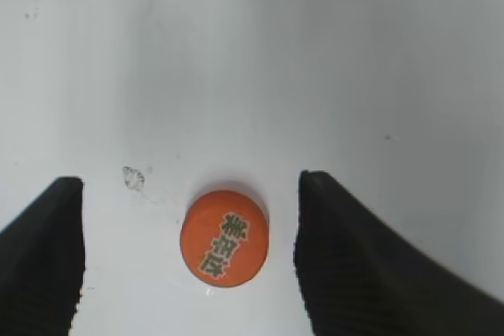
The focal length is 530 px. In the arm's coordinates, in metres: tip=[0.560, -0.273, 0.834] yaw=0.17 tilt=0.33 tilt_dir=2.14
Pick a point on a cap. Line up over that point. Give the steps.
Cap: at (225, 238)
Where the gripper would land: (210, 162)
Offset right in the picture ≈ 0.006 m
Offset up in the picture ≈ -0.022 m
Picture right, in the arm's axes = (cos(yaw), sin(yaw)) = (cos(0.17), sin(0.17)) = (0.986, 0.169)
Picture up, in the arm's axes = (-sin(yaw), cos(yaw)) = (-0.169, 0.986)
Move = offset right × picture right + offset up × picture up = 0.006 × (0.986, 0.169) + (-0.022) × (-0.169, 0.986) = (0.010, -0.021) m
New position = tip + move = (0.560, -0.273) + (0.010, -0.021) = (0.570, -0.294) m
Length of the move = √(0.010² + (-0.021)²) = 0.023 m
Lined up already (within 0.02 m)? 0.023 ≥ 0.02, so no
